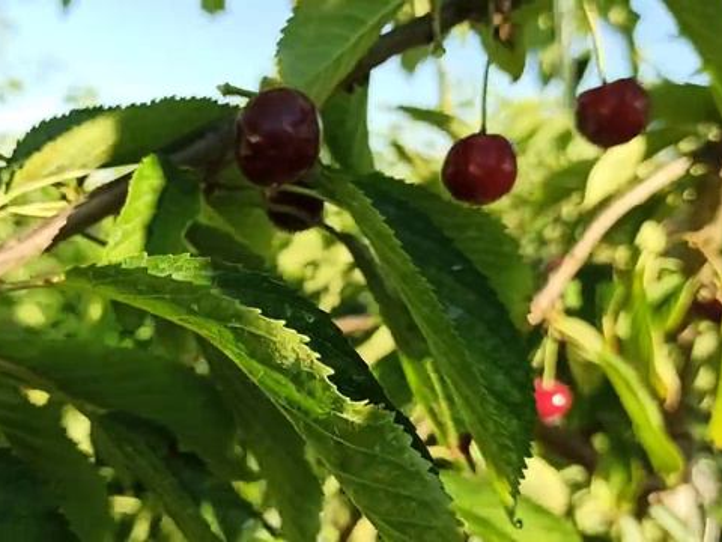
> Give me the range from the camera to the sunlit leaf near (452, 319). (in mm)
Depth: 422 millimetres.
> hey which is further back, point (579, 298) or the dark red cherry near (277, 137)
Farther: point (579, 298)
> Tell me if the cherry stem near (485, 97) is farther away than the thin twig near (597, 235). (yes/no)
no
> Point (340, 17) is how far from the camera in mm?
Somewhere near 479 millimetres.
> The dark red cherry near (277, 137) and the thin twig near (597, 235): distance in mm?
Somewhere around 256 millimetres.
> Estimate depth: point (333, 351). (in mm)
It's roughly 404 millimetres from the lens.
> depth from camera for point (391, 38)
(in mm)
Roughly 502 millimetres from the viewpoint.
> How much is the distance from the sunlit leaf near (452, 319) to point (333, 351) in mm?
Best guess: 29 millimetres.
